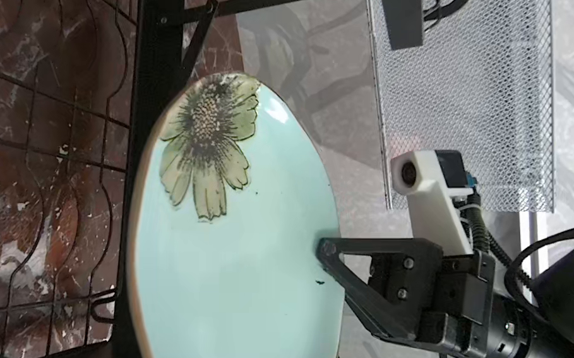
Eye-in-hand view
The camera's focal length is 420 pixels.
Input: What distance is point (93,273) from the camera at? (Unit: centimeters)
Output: Estimated at 32.6 cm.
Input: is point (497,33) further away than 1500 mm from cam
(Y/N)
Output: N
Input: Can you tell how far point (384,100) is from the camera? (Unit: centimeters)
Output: It's 57.3 cm away.
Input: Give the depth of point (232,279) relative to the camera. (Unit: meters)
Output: Somewhere near 0.240 m.
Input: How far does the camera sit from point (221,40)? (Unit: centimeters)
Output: 58.3 cm or so.
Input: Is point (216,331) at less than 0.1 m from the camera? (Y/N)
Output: N
